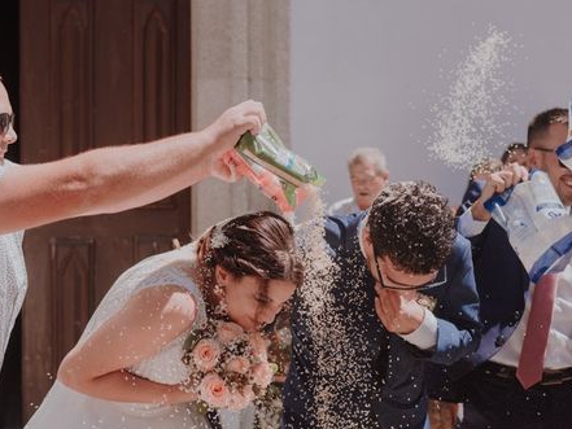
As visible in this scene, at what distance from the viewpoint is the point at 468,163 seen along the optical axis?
20.4ft

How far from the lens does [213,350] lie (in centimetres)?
275

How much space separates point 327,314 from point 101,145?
11.6ft

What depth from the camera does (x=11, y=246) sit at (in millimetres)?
2598

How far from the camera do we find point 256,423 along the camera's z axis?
5.41 meters

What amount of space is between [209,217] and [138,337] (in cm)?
352

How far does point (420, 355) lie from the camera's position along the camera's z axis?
3.08 metres

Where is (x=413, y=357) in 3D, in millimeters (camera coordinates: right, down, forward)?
(376, 422, 3092)

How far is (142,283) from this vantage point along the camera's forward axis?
277 centimetres

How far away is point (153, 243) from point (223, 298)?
12.1 ft

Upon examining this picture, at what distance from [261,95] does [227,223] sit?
330 centimetres

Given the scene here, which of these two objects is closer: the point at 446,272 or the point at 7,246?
the point at 7,246

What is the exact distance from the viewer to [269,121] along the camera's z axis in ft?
19.7

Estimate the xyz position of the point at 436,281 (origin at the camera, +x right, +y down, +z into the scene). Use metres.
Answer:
(0.47, 0.21, 3.30)

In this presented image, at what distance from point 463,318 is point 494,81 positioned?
321cm

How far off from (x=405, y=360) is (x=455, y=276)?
0.36 metres

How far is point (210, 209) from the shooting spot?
614cm

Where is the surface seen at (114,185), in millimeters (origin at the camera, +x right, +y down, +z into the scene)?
(-360, -60, 2184)

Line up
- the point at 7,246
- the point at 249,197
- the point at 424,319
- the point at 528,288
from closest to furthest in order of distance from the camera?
the point at 7,246 → the point at 424,319 → the point at 528,288 → the point at 249,197

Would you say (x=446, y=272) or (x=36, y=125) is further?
(x=36, y=125)

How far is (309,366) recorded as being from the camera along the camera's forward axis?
10.3ft

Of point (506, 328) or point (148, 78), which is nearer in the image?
point (506, 328)

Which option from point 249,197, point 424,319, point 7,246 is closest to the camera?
point 7,246
